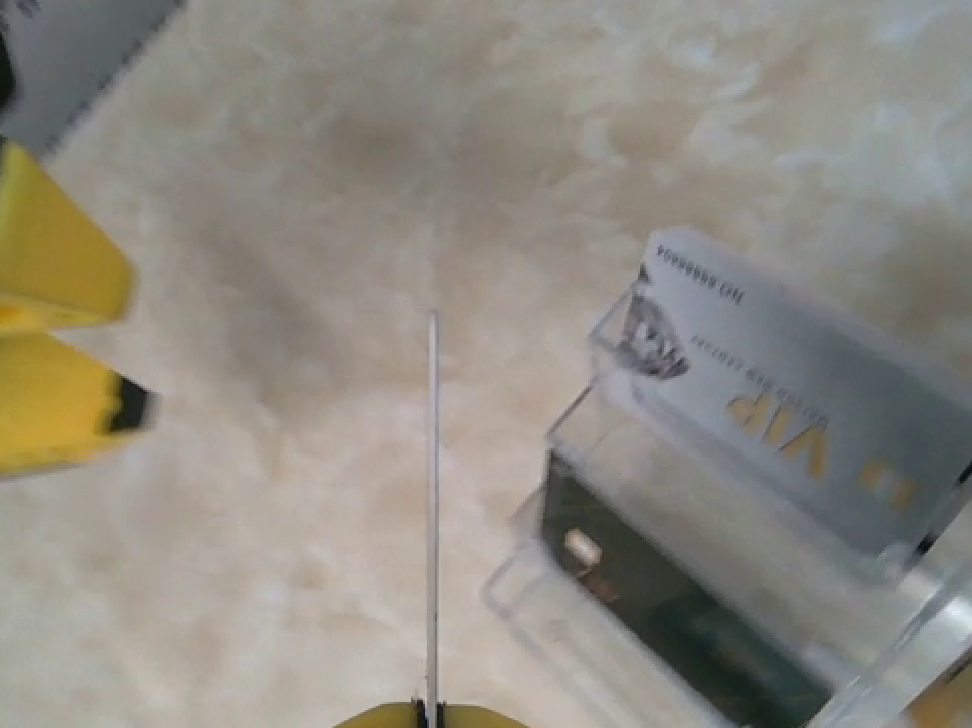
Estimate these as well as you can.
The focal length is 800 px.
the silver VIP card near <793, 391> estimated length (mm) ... 89
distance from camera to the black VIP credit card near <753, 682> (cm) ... 20.0
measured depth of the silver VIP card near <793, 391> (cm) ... 18.0
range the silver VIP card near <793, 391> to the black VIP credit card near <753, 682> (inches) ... 3.0
